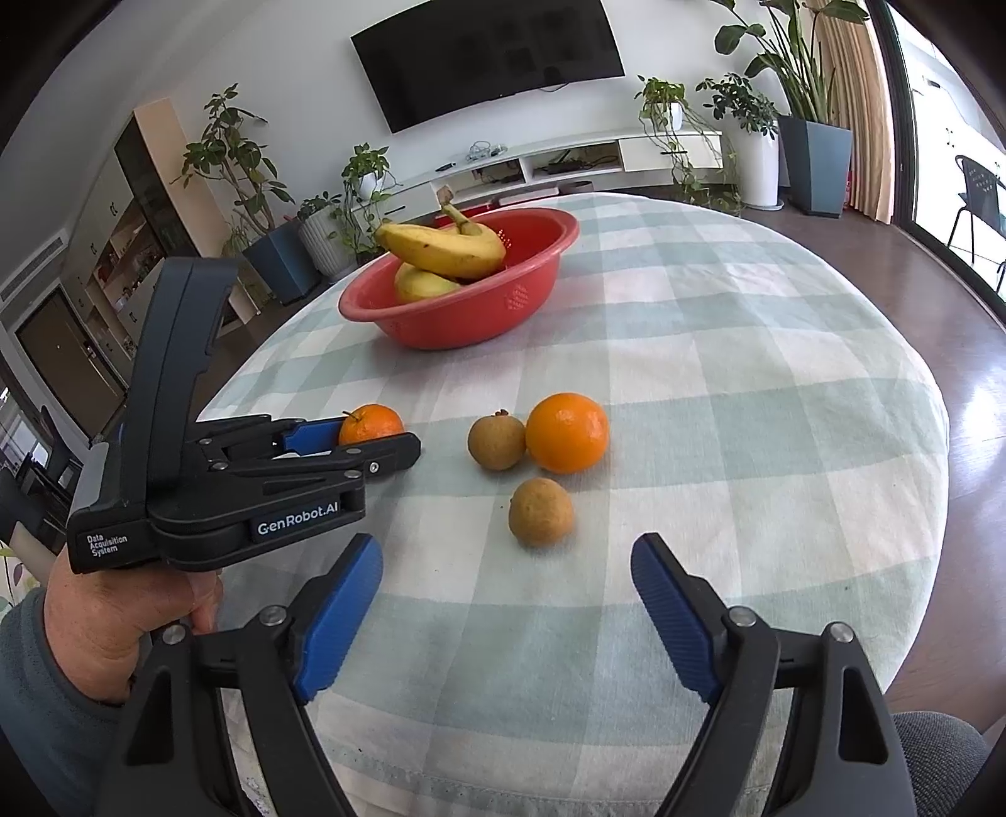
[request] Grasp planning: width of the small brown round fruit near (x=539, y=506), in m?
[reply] Somewhere near 0.025 m.
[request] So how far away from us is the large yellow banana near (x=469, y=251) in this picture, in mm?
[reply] 238 mm.
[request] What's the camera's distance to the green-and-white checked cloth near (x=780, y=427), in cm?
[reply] I'd say 15.4 cm.
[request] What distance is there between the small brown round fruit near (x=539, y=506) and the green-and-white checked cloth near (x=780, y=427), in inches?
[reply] Somewhere around 5.0 in.
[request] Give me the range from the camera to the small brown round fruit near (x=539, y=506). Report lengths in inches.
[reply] About 5.7 in from the camera.
